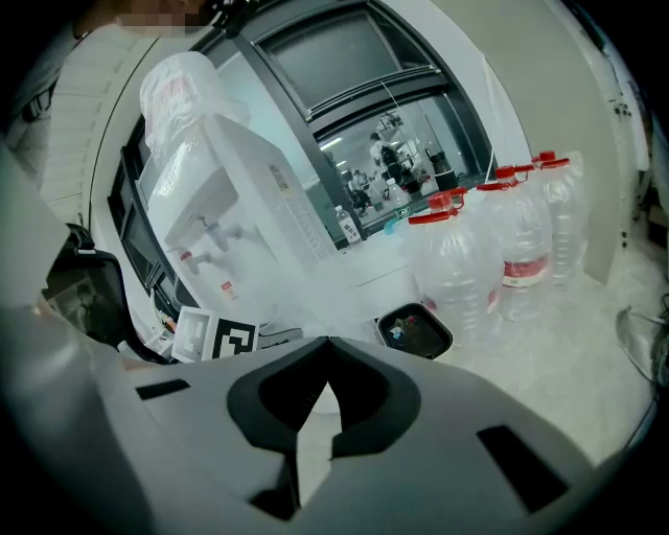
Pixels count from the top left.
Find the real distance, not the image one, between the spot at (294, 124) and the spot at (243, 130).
59.4 cm

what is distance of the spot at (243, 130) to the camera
22.0 cm

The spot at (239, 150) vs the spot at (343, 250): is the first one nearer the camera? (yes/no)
Yes

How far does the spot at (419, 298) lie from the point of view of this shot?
58.7 cm

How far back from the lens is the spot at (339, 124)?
68.3 cm

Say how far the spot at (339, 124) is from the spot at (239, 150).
76.5 cm

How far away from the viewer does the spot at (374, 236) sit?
79.4 cm

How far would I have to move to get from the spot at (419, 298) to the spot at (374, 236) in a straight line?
37.3 cm

